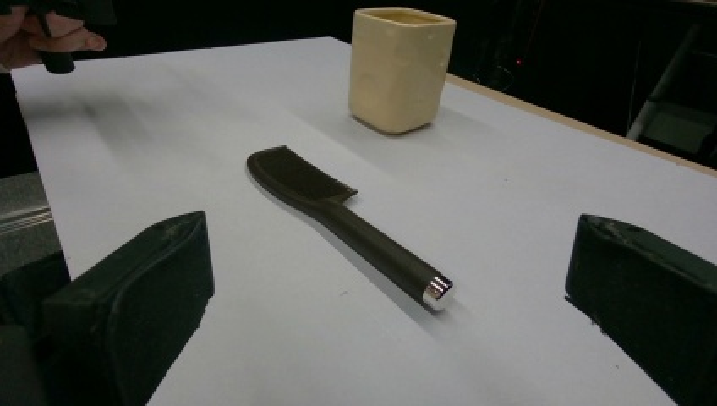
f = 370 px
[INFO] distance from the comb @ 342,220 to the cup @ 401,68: 0.172 m
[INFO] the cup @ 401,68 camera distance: 0.339 m
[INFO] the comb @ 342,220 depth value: 0.248 m
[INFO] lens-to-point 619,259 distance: 0.071 m
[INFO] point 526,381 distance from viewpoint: 0.180 m
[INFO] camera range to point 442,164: 0.348 m
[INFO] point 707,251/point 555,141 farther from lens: point 555,141
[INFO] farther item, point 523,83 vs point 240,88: point 523,83
